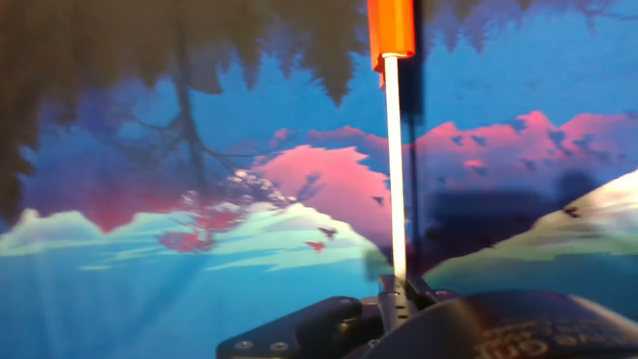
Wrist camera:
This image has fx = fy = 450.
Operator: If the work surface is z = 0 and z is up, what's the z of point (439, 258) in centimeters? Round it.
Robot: 0 centimetres
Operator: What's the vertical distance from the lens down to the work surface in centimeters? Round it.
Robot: 44 centimetres
